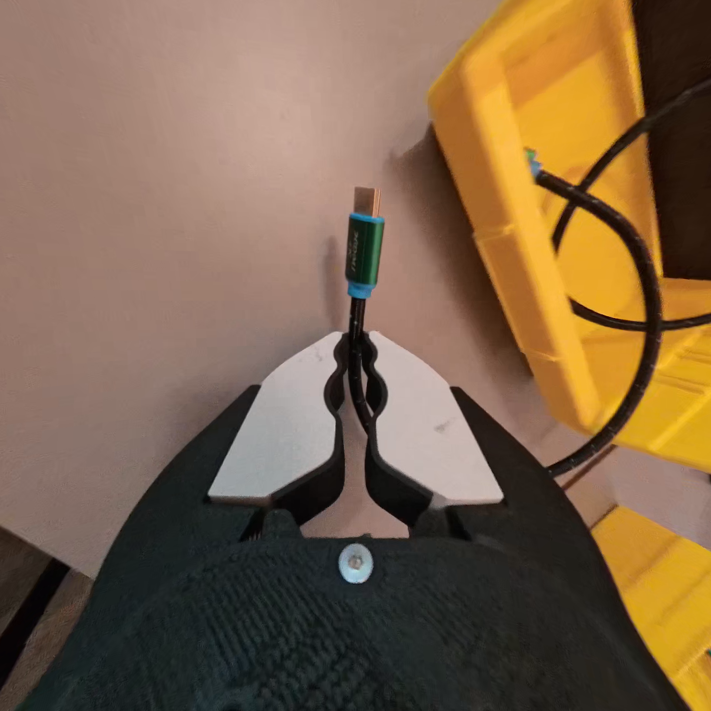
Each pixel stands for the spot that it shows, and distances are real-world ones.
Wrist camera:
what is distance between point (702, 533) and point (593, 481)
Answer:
about 305 mm
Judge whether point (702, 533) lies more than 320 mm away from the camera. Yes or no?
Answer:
yes
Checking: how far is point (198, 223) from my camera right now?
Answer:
about 134 mm
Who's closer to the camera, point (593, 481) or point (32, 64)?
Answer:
point (32, 64)
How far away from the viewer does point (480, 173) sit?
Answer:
about 123 mm
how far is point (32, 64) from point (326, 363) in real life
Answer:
about 149 mm
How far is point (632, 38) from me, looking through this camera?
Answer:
about 169 mm
